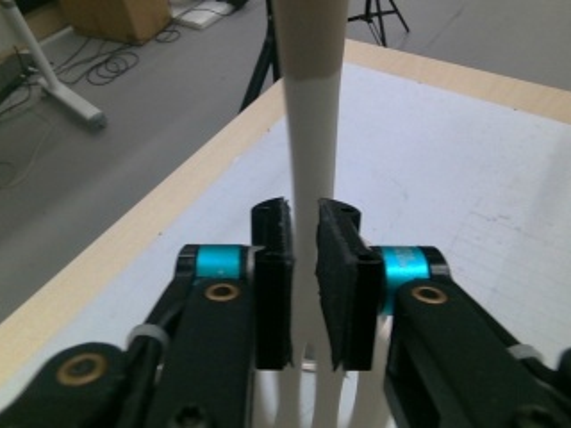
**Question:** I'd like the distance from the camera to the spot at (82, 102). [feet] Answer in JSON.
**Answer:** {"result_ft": 5.2}

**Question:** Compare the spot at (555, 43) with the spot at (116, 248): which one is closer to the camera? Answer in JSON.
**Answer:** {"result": "spot at (116, 248)"}

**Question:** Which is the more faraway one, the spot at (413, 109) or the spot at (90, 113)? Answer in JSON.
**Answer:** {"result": "spot at (90, 113)"}

